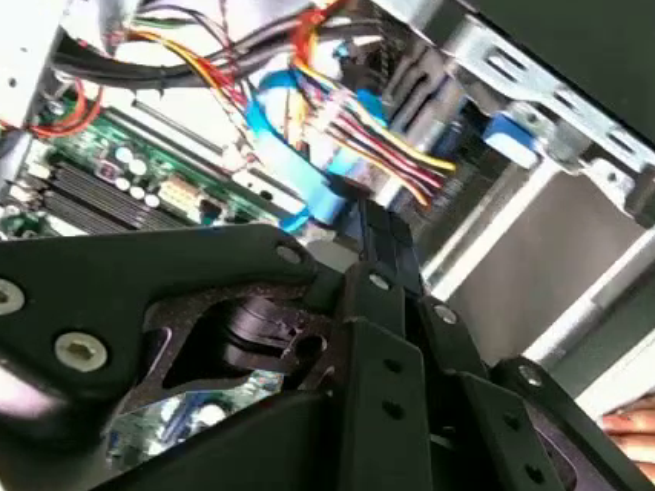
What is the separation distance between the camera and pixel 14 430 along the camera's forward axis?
0.221 feet

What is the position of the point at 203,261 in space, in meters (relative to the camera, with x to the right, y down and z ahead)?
(-0.020, 0.003, 0.099)

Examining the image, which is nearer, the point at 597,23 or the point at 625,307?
the point at 597,23

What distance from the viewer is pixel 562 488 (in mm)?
83

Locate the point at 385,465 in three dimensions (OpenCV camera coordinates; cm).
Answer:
(0.7, 2.7, 7.2)

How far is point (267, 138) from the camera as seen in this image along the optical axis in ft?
0.54

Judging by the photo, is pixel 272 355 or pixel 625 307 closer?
pixel 272 355

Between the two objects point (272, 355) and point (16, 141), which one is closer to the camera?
point (272, 355)

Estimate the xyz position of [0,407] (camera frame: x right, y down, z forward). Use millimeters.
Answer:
(-36, 18, 66)

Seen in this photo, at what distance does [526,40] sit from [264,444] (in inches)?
5.41

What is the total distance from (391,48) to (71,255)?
24.3cm

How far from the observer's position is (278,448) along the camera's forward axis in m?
0.08

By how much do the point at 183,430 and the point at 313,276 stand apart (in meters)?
0.37

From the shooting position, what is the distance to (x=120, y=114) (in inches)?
13.58

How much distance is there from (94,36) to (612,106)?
21.8 cm

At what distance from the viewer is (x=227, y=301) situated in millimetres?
106

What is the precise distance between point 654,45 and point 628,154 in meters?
0.03

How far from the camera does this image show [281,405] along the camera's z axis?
0.09 m

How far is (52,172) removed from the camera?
0.34 m

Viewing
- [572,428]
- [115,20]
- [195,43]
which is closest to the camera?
[572,428]

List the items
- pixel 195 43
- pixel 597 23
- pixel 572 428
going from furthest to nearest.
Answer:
pixel 195 43 → pixel 597 23 → pixel 572 428

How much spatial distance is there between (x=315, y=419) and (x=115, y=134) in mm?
295

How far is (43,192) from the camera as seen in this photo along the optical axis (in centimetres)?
34.9
